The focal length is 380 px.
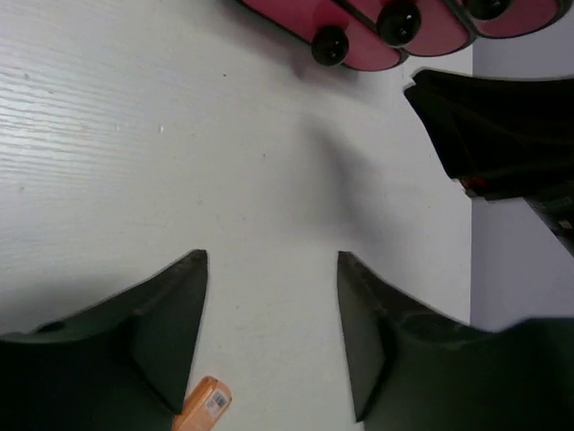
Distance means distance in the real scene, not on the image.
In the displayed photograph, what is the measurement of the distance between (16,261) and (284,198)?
0.635 ft

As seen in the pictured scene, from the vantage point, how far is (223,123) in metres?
0.273

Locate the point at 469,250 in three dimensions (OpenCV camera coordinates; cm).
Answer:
(32.7, 6.2, 67.8)

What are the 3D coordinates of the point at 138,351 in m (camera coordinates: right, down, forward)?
(-0.032, 0.029, 0.081)

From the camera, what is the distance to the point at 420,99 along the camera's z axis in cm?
27.5

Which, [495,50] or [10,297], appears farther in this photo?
[495,50]

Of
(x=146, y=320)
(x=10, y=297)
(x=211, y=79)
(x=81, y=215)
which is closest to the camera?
(x=146, y=320)

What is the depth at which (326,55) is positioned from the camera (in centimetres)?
30.2

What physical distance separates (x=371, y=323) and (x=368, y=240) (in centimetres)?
34.1

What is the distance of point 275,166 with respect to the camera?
313 millimetres

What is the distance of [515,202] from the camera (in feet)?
2.211

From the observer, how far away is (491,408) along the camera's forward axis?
44mm

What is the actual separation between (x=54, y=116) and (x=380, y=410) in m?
0.202

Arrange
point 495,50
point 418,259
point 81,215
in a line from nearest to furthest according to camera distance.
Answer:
1. point 81,215
2. point 418,259
3. point 495,50

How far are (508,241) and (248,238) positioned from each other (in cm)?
57.9

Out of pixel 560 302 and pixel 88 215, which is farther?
pixel 560 302

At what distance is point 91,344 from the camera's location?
0.061m

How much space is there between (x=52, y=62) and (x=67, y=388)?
193mm

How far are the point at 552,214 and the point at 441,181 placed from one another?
1.034ft

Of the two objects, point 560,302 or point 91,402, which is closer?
point 91,402

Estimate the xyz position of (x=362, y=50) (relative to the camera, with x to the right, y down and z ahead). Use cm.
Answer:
(6.7, -14.5, 33.5)

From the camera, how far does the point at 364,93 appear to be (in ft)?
1.349

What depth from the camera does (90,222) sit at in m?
0.207
